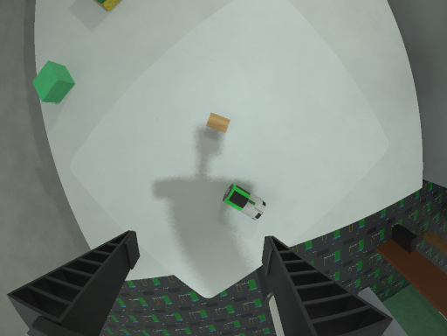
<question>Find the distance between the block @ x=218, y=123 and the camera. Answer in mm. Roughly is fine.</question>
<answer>About 309mm.</answer>
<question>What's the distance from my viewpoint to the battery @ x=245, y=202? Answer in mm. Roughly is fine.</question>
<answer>About 313mm.</answer>
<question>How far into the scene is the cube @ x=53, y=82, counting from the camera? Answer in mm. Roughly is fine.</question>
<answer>About 247mm.</answer>
